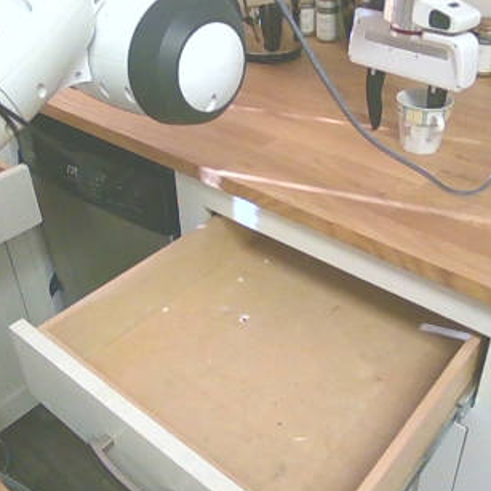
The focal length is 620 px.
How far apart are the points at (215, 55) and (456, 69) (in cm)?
47.0
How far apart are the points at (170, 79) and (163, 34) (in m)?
0.032
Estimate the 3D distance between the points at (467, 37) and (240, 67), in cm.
44.1
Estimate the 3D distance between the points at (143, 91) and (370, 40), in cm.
53.5
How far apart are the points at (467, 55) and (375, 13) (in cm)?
16.4
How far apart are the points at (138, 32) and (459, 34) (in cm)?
50.8
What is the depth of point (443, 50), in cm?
83.6
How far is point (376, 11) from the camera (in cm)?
90.8
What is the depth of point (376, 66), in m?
0.922
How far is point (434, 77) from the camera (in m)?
0.856
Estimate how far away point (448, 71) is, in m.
0.837
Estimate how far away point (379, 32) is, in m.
0.901
